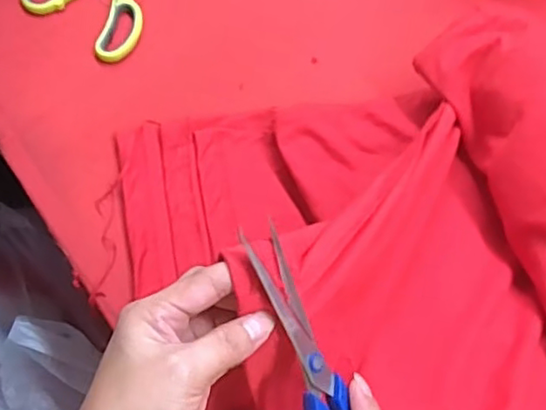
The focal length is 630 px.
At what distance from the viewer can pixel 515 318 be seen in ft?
1.527

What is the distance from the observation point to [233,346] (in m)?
0.298

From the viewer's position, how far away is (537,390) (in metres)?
0.443

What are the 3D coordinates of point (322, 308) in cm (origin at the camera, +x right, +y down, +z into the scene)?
(2.7, 5.8, 35.0)

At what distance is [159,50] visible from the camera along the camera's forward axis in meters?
0.572

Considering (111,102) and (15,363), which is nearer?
(111,102)

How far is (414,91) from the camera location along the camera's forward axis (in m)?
0.549

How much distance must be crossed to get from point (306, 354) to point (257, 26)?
1.203ft

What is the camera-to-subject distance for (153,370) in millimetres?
277

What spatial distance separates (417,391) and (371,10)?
1.157ft

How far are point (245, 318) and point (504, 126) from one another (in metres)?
0.255

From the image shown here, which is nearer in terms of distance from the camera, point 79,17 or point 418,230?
point 418,230

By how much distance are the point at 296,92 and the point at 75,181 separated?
0.676 feet

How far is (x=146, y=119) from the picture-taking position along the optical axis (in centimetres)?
53.9

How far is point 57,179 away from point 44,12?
0.178 meters

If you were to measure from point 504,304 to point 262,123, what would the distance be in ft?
0.774

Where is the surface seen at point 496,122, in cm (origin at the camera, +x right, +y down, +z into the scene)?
(15.9, -5.8, 46.5)

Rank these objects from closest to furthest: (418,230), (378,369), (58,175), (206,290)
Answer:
(206,290), (378,369), (418,230), (58,175)

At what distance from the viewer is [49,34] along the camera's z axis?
1.908 ft

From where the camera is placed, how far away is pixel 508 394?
1.431 ft

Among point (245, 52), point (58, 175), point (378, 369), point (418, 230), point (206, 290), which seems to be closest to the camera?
point (206, 290)

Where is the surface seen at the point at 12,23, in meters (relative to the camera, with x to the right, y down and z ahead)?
(-0.245, -0.170, 0.584)

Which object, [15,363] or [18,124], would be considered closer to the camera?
[18,124]
